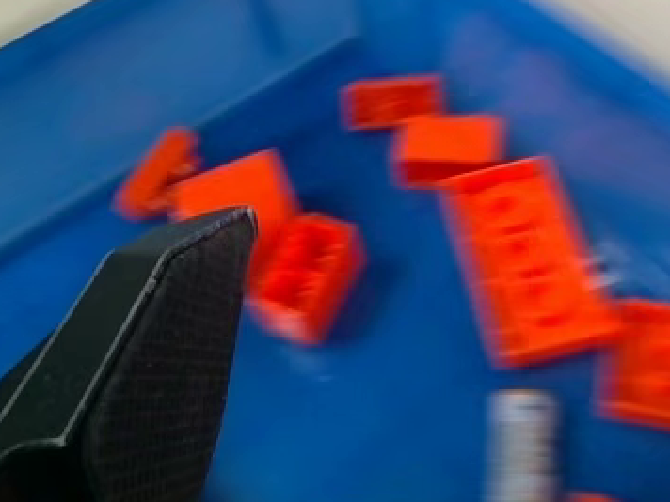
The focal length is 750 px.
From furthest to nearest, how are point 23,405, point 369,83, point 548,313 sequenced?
point 369,83
point 548,313
point 23,405

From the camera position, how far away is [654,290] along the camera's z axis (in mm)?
189

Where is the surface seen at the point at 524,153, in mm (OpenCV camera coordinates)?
(57, -29, 219)

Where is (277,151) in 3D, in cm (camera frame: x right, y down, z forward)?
(-1.9, -3.4, 25.0)

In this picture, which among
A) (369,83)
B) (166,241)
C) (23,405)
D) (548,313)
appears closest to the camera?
(23,405)

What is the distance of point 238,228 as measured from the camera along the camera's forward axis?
0.10 m

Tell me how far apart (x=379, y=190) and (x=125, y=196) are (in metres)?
0.08

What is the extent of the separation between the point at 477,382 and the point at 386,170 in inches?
3.01

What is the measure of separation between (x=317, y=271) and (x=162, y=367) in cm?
13.3

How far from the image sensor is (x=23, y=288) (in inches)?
9.50

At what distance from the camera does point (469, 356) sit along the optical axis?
0.20m

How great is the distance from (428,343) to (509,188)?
5.1cm

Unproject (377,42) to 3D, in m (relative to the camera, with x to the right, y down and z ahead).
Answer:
(0.016, -0.076, 0.265)

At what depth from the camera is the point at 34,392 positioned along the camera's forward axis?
0.211ft

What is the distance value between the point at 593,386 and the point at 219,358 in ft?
0.41

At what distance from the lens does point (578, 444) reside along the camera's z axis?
0.18m

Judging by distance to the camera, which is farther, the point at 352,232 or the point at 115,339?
the point at 352,232

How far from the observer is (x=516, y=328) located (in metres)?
0.19

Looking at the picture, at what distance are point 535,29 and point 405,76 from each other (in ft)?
0.23

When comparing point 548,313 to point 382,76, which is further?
point 382,76

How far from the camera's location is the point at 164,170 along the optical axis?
9.59 inches

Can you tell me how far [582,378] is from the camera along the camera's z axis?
18.5 cm
